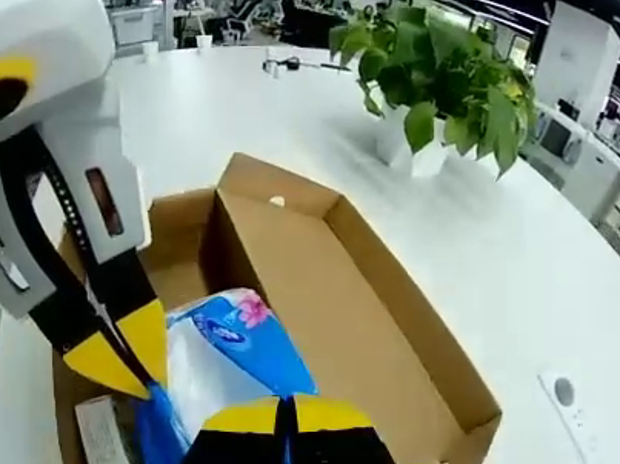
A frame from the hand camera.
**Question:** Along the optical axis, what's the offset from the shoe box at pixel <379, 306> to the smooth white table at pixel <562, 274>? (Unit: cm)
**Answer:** Approx. 12.8 cm.

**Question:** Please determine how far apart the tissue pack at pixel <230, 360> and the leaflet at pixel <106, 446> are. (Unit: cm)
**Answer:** Approx. 10.6 cm.

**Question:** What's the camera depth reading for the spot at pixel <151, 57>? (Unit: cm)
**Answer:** Approx. 104.9 cm.

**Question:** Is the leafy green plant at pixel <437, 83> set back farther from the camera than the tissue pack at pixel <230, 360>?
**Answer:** Yes.

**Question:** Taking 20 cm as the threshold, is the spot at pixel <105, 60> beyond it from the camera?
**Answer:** No.

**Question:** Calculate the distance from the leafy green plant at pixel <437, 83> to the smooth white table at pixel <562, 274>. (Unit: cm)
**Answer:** Approx. 38.4 cm.

